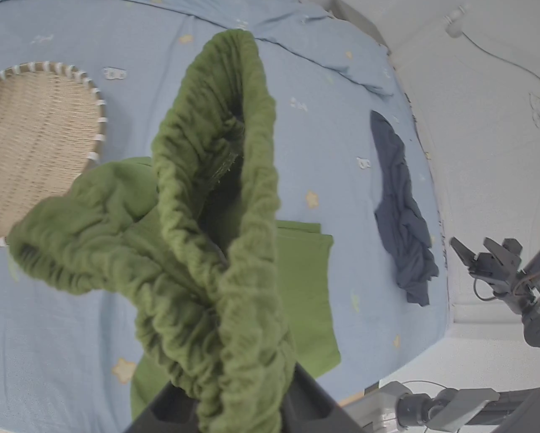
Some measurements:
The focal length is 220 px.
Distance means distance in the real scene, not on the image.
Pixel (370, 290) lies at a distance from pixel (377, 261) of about 7.7 centimetres.
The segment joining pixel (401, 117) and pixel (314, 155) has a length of 65.0 centimetres.
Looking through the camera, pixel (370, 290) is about 47.1 centimetres away.
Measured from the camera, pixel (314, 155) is 47.6 centimetres away.
